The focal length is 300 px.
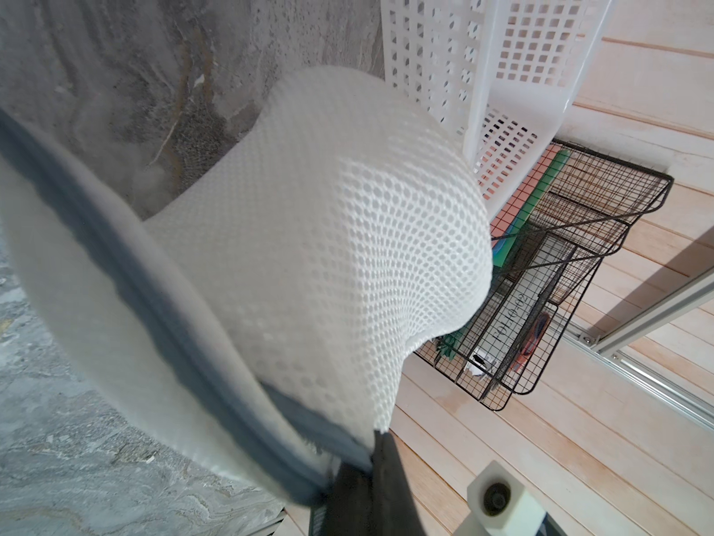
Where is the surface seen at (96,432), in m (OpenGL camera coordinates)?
(-0.173, -0.102, -0.204)

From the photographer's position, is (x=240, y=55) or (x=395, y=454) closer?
(x=395, y=454)

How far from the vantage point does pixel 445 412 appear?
70.6 centimetres

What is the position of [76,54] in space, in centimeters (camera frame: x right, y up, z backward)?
(-10.6, 7.6, -12.0)

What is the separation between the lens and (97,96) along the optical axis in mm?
129

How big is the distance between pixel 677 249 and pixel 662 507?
0.50 metres

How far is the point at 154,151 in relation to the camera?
6.05 inches

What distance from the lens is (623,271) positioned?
53.3cm

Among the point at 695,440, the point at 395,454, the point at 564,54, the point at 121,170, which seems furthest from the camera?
the point at 695,440

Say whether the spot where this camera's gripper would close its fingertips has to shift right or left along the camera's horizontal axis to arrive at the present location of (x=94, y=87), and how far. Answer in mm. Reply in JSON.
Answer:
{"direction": "left", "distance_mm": 110}

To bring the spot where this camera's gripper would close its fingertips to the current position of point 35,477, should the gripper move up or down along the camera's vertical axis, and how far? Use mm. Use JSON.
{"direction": "down", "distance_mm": 66}

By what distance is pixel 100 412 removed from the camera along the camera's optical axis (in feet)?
0.65

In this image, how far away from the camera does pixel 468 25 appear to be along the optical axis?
14.1cm

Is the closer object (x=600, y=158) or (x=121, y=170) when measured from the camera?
(x=121, y=170)

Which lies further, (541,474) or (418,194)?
(541,474)

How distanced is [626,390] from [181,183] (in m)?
0.92

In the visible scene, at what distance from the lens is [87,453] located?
20.6 centimetres

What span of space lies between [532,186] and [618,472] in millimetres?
626

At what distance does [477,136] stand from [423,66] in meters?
0.06

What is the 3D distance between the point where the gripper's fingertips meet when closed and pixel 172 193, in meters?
0.16

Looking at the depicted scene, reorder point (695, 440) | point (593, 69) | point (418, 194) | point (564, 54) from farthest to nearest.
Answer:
point (695, 440) > point (593, 69) > point (564, 54) > point (418, 194)

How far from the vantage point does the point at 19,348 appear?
0.15 meters

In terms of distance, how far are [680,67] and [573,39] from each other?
0.426 ft

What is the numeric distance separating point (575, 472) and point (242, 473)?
820 mm

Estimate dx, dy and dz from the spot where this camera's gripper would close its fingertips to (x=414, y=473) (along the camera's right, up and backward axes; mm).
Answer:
(127, -383, -571)

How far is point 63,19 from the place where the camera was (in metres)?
0.11

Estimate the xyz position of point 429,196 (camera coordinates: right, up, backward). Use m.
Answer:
(0.027, 0.024, -0.110)
